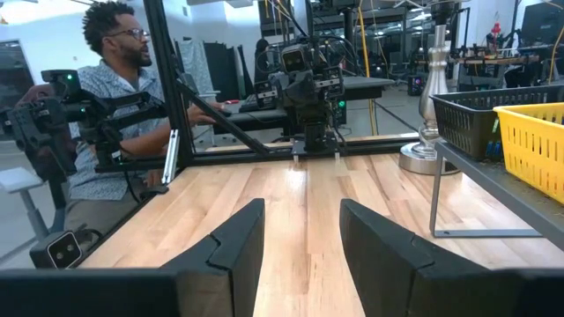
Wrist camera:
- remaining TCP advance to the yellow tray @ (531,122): 0.11 m
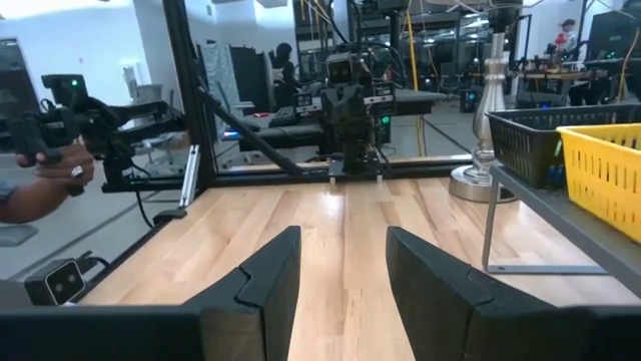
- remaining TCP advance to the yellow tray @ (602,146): 0.10 m
